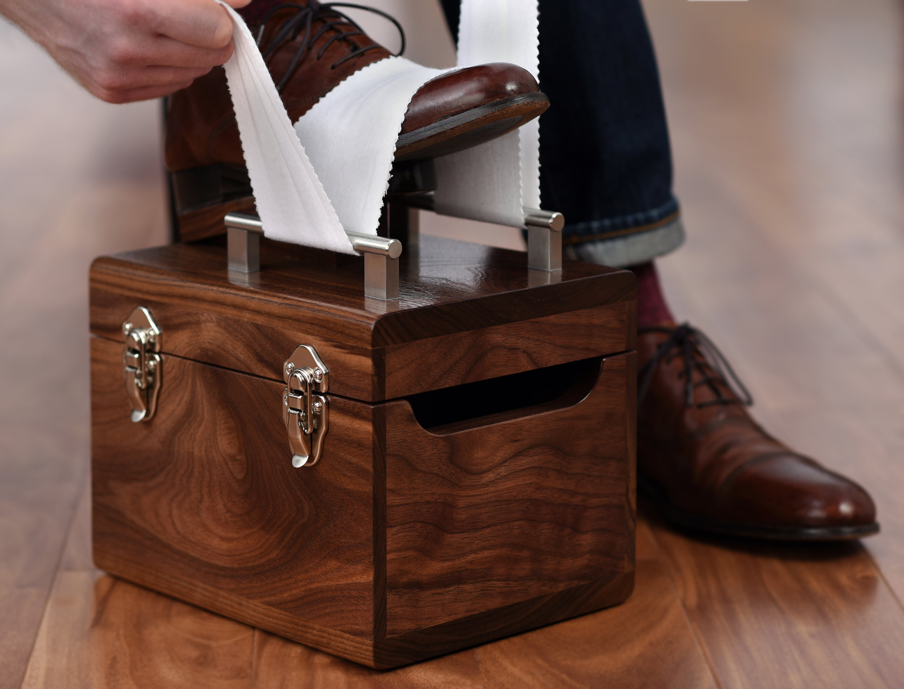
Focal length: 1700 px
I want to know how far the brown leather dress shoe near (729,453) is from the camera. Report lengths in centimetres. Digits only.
136
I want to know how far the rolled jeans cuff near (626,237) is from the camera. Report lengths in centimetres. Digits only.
144
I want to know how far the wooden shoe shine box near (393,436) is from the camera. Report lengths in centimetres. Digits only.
110
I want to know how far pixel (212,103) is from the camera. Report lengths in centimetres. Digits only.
125
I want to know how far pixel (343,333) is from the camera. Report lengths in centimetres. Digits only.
109
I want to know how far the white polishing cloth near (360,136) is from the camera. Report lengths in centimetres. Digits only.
115
